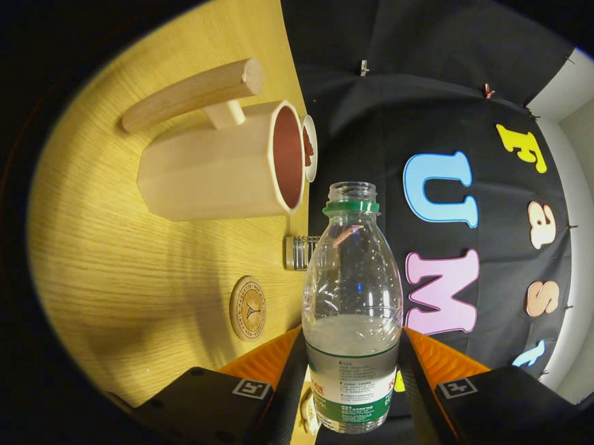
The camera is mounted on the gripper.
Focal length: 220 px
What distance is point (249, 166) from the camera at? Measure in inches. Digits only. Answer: 2.7
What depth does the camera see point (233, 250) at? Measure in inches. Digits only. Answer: 11.3
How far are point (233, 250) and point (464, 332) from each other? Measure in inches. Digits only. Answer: 32.9
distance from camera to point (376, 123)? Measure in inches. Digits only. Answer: 31.5
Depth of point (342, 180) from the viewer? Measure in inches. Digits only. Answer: 30.0
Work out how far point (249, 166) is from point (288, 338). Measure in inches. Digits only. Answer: 4.5
